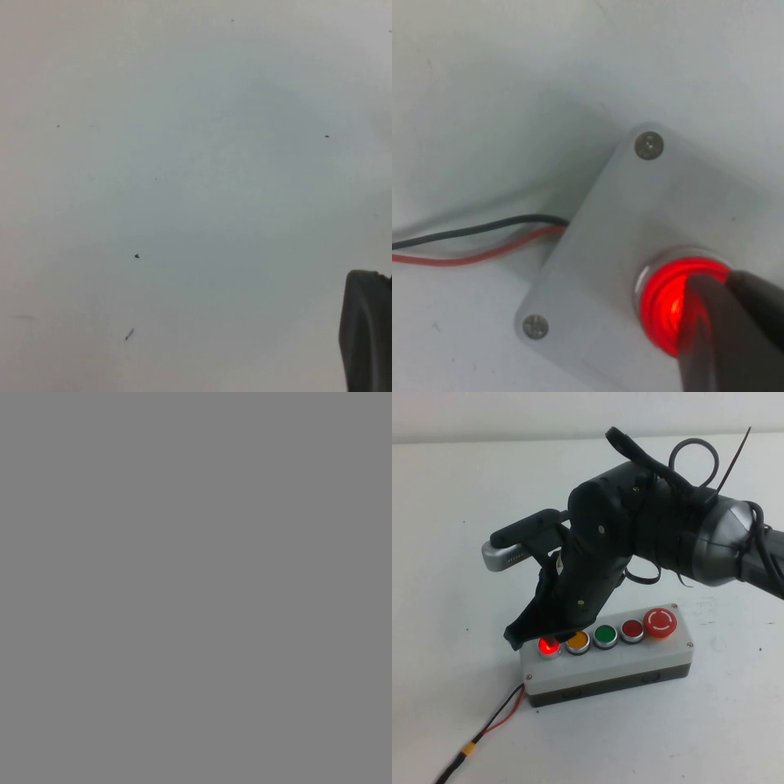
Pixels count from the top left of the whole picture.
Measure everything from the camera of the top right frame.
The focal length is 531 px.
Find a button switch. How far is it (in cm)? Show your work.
Location: (663, 299)
Opposite edges: (649, 339), (701, 257)
Size in pixels = sqrt((701 - 649)^2 + (339 - 257)^2) = 97 px
Real size: about 2.4 cm
Distance = focal length * real size / size in pixels = 531 * 2.4 / 97 = 13.1 cm
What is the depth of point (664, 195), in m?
0.144
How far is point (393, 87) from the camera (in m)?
0.226
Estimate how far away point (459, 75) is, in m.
0.221
